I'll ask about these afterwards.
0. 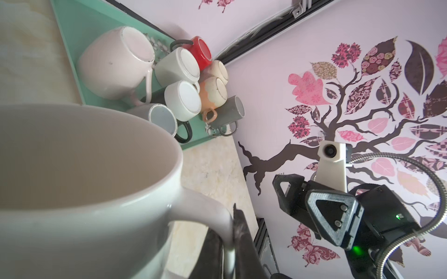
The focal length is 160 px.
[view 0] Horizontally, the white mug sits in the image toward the left.
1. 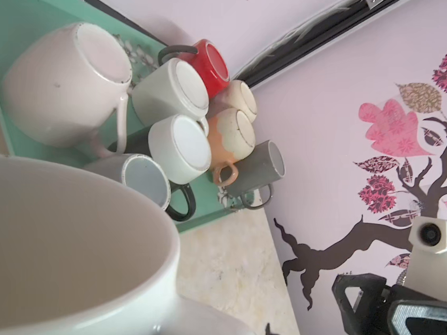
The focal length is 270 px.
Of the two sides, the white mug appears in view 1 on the left.
